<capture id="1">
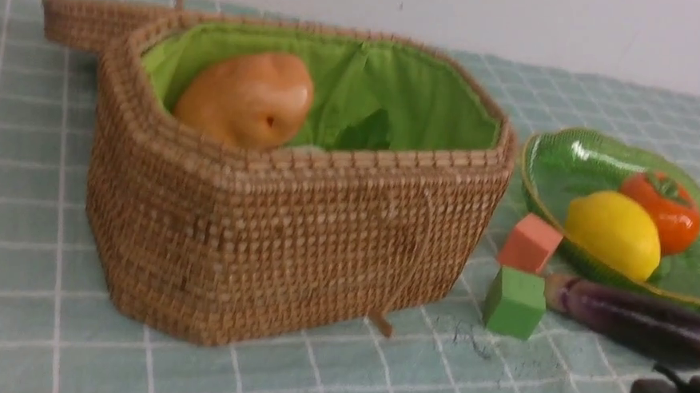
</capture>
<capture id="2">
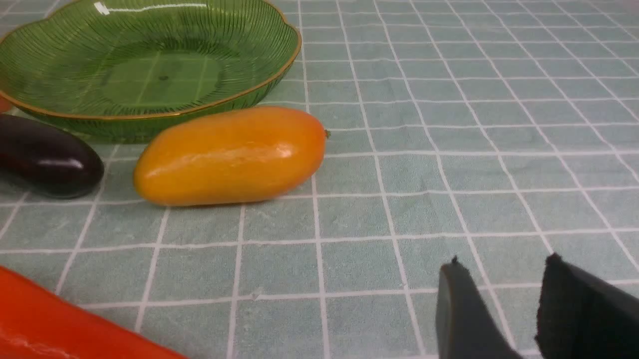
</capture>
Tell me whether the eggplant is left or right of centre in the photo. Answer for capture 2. Left.
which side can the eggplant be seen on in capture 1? Right.
